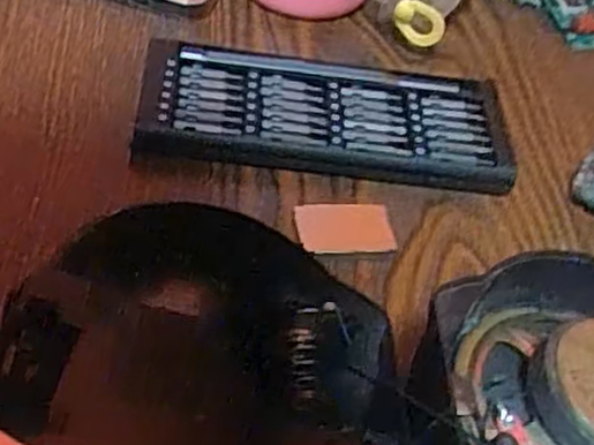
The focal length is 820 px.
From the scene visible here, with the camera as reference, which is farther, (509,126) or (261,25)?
(261,25)

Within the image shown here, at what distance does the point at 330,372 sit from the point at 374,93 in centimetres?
14.5

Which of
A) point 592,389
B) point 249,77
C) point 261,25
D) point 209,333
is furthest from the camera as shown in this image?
point 261,25

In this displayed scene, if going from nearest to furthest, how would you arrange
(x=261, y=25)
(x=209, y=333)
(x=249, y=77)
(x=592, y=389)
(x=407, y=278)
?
(x=592, y=389) < (x=209, y=333) < (x=407, y=278) < (x=249, y=77) < (x=261, y=25)

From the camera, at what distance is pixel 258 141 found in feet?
1.046

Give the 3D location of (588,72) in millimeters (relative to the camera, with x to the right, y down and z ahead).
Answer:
(138, -71, 394)

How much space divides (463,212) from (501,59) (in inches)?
4.20

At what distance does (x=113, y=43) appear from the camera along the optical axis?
1.174 ft

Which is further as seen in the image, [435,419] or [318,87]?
[318,87]

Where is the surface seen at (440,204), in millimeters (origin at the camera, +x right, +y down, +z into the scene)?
(56, -7, 323)

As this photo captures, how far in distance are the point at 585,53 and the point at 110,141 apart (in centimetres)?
23.2

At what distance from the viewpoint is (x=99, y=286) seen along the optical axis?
23.9 centimetres

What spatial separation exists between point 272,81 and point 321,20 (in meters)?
0.067

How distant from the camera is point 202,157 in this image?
1.055 ft

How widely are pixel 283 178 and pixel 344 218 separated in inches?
1.29

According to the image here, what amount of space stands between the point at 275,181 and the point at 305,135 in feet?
0.071

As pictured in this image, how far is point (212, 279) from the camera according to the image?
24.0cm

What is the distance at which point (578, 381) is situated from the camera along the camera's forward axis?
21.7cm

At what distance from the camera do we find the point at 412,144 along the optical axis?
332 millimetres

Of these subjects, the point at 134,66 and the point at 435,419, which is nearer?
the point at 435,419

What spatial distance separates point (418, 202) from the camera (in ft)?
1.054

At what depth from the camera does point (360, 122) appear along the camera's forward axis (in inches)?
13.06

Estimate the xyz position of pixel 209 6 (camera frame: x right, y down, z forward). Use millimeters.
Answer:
(-41, -101, 380)
